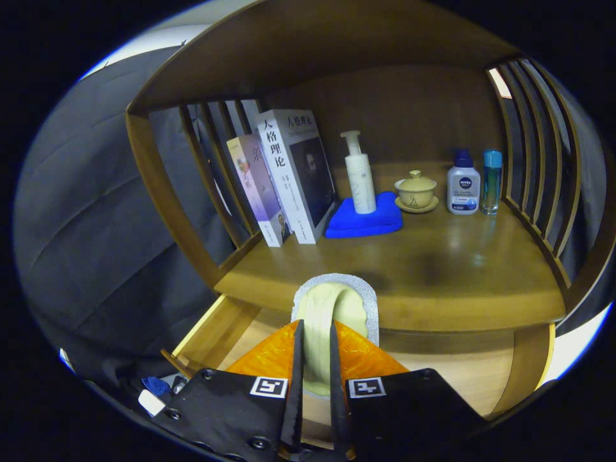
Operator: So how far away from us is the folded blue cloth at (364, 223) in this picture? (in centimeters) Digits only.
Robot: 35.2
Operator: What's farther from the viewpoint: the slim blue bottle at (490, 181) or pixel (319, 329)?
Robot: slim blue bottle at (490, 181)
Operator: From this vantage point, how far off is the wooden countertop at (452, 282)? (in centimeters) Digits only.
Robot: 20.4
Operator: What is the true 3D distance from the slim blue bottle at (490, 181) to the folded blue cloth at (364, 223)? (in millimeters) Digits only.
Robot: 258
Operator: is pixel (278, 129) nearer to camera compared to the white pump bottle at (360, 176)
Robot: yes
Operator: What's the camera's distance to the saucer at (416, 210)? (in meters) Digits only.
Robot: 0.354
